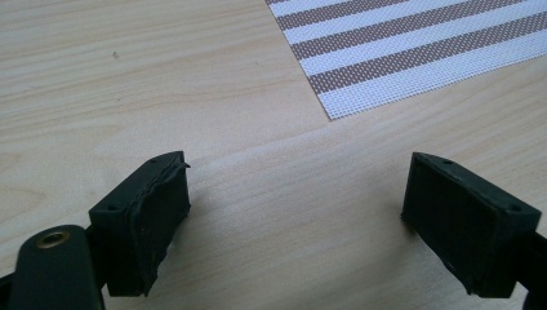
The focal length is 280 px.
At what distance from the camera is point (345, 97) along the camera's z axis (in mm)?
126

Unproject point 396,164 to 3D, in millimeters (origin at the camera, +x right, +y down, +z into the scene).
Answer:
(49, 4, 112)

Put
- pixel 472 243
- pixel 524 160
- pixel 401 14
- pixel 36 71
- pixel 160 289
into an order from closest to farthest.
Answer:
pixel 472 243
pixel 160 289
pixel 524 160
pixel 36 71
pixel 401 14

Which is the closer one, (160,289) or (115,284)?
(115,284)

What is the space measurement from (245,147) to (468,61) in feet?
0.389

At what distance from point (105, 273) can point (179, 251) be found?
3.2 centimetres

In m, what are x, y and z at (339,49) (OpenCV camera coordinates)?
(0.033, -0.053, 0.140)

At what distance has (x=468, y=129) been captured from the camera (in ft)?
0.392

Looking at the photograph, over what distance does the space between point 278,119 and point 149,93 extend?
61 millimetres

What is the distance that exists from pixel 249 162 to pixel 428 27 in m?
0.122

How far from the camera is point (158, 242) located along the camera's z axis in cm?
7.4

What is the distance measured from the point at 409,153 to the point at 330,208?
0.137 ft

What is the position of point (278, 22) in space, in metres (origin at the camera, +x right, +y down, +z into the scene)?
(0.002, -0.071, 0.150)

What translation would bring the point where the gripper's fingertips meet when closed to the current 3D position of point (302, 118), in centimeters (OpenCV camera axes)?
(0.3, -2.3, 0.8)

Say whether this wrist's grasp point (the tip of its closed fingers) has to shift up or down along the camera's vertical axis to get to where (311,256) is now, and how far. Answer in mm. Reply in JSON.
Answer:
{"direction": "down", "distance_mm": 27}

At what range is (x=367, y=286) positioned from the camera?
0.092 metres

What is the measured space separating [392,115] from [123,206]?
0.356ft

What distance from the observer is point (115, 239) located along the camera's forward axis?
6.4 cm

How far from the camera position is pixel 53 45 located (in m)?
0.142

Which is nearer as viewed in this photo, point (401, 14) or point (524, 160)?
point (524, 160)

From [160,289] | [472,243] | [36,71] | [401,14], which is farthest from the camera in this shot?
[401,14]

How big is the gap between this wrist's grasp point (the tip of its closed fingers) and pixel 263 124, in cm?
2.6

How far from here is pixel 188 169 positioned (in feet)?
0.363

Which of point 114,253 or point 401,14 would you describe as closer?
point 114,253

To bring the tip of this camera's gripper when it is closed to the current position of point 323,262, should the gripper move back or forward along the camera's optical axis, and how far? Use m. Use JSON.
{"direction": "back", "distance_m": 0.019}

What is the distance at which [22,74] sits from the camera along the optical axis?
0.437 feet

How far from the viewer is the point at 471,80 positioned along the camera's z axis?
132 mm
